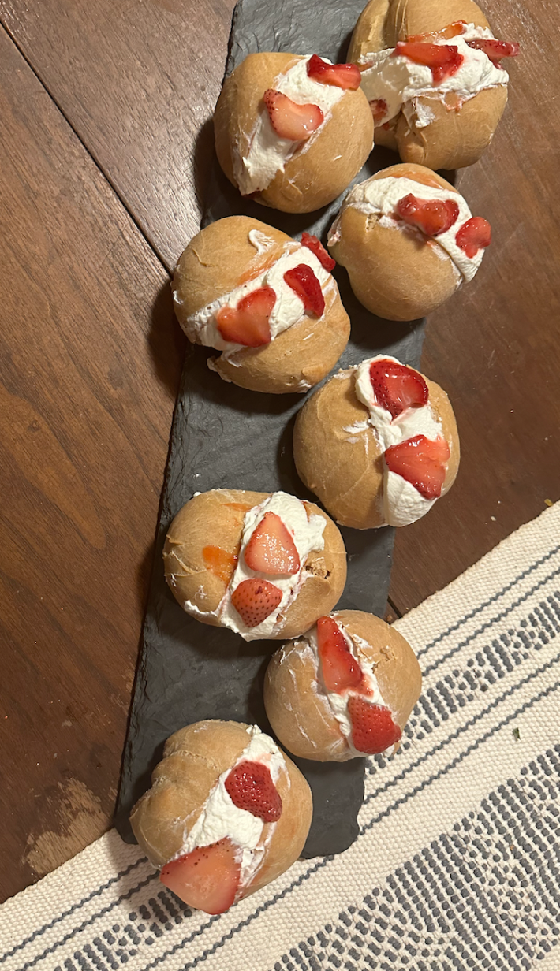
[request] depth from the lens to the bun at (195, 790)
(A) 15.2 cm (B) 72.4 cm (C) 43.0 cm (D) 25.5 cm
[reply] C
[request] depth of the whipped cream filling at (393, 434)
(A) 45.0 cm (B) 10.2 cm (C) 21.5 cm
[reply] A
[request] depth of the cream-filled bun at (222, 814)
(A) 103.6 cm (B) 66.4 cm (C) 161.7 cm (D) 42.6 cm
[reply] D
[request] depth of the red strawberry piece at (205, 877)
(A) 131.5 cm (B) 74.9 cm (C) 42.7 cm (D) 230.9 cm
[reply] C
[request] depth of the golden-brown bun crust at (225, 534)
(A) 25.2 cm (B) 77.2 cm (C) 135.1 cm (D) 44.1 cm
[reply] D
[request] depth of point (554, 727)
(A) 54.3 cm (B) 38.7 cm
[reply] A
